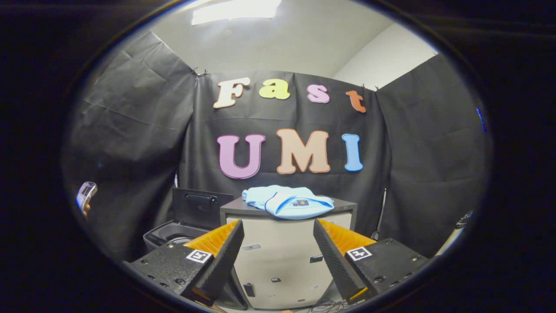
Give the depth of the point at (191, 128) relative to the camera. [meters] approximately 0.785 m
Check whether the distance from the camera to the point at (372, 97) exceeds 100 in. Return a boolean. false
